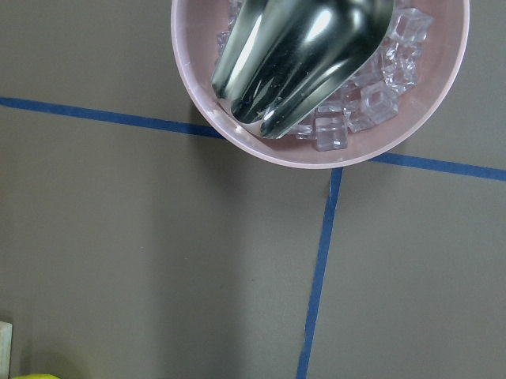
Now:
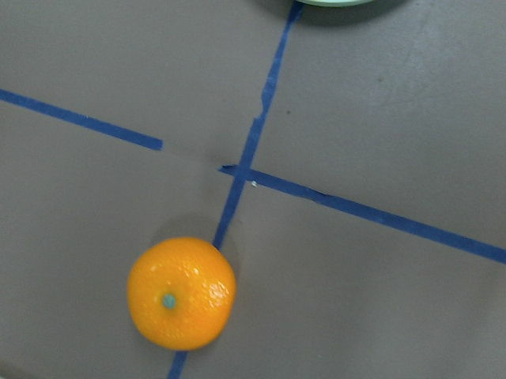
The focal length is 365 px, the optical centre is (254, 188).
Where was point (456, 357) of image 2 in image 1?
[113, 197]
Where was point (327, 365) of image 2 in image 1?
[32, 221]
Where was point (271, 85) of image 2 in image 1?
out of view
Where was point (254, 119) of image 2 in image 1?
out of view
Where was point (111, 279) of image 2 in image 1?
out of view
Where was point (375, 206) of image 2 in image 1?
[40, 100]
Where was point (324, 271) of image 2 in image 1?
[16, 155]
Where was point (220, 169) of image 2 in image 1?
out of view
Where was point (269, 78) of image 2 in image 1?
out of view
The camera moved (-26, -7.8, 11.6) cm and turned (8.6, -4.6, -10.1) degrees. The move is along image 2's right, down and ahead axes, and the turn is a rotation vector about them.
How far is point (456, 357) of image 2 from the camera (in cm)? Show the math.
Same point in image 1: (113, 197)
Lens distortion: small
Without the rotation = (113, 197) rotated by (-8.6, 4.6, 10.1) degrees = (140, 229)
Parallax in x = 140 − 456 = -316 px
Pixels from centre = 140 − 254 = -114 px
Depth = (focal length × move right − pixels from centre × move ahead) ÷ parallax = (365 × (-26) − (-114) × 11.6) ÷ (-316) = (-9490 − (-1322.4)) ÷ (-316) = -8167.6 ÷ (-316) = 25.8 cm
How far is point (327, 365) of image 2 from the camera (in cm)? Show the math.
Same point in image 1: (32, 221)
Lens distortion: small
Without the rotation = (32, 221) rotated by (-8.6, 4.6, 10.1) degrees = (60, 238)
Parallax in x = 60 − 327 = -267 px
Pixels from centre = 60 − 254 = -194 px
Depth = (focal length × move right − pixels from centre × move ahead) ÷ parallax = (365 × (-26) − (-194) × 11.6) ÷ (-267) = (-9490 − (-2250.4)) ÷ (-267) = -7239.6 ÷ (-267) = 27.1 cm
